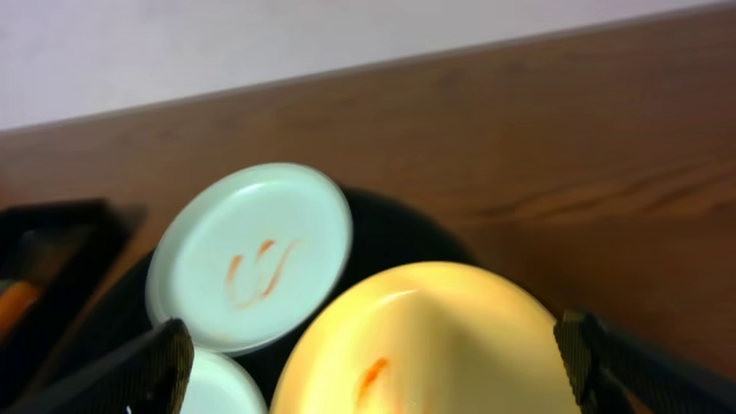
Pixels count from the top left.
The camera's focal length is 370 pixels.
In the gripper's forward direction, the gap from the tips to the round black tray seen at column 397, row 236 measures 208 mm.
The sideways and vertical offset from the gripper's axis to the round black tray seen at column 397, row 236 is 26 mm right and 85 mm down.
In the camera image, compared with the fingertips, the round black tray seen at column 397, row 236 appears higher.
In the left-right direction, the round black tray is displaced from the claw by 26 mm right.
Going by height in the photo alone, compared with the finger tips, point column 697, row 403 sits lower.
